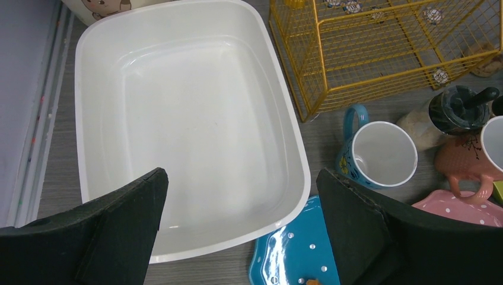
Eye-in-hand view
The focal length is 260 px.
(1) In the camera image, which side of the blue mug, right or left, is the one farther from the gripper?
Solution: Right.
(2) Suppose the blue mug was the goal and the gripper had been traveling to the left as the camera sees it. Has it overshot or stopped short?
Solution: Overshot.
